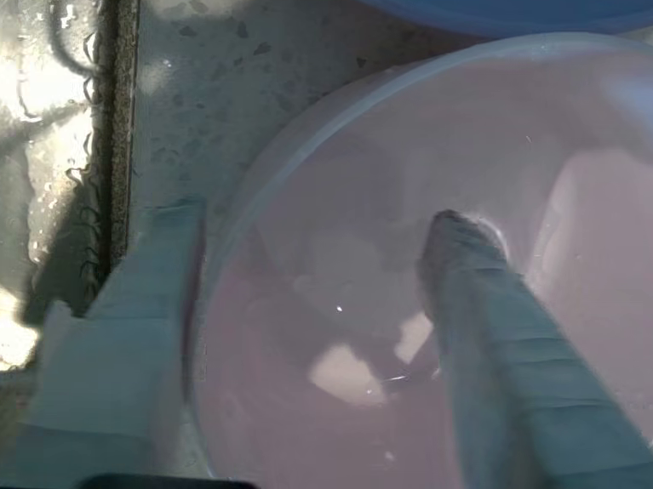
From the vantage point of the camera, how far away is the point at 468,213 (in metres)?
0.151

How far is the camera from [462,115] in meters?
0.130

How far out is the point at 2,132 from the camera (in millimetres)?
301

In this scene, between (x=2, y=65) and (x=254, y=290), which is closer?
(x=254, y=290)

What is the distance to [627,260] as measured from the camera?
0.464 feet

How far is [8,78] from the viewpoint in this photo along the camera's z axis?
0.950 feet

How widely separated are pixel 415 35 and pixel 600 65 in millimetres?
42

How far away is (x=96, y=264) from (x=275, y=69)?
0.886 ft

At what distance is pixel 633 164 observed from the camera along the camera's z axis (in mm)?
126

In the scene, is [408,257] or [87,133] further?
[87,133]

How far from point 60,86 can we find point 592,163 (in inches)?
10.87

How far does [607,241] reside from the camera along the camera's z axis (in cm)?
14.4

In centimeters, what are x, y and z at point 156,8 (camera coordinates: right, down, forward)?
(-3.5, -4.8, 11.0)

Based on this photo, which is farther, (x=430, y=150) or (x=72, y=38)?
(x=72, y=38)

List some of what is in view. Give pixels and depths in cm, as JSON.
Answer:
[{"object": "worktop", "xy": [227, 74], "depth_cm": 11.9}, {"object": "pink bowl", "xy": [610, 202], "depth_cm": 13.8}]

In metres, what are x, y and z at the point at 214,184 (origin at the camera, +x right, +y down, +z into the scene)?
(-0.027, -0.014, 0.128)

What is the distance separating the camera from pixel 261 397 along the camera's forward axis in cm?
13.1

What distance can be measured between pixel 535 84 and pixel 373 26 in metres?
0.036
